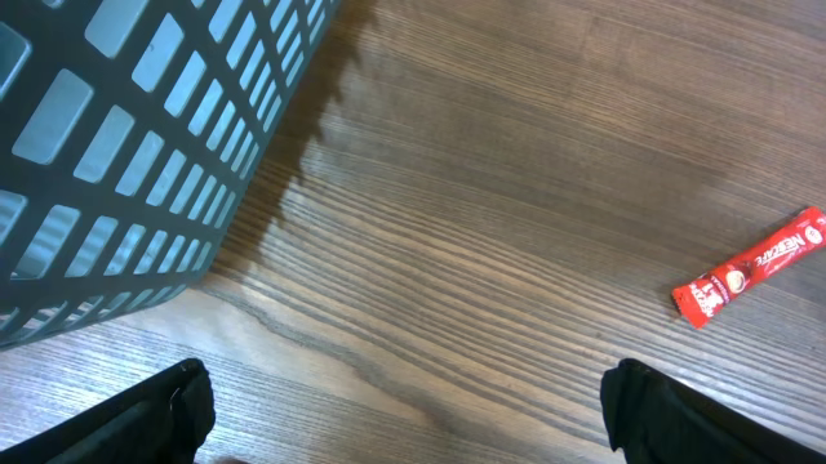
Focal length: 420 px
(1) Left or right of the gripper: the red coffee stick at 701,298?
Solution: Right.
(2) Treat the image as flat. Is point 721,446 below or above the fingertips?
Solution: Below.
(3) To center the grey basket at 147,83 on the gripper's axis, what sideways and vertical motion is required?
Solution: Left: 3.7 inches; up: 2.2 inches.
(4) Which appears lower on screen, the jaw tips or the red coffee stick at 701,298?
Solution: The jaw tips.
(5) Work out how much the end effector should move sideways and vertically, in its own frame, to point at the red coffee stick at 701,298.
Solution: Right: 8.8 inches; down: 4.5 inches.
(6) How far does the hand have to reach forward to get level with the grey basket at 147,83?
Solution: 3.4 inches.
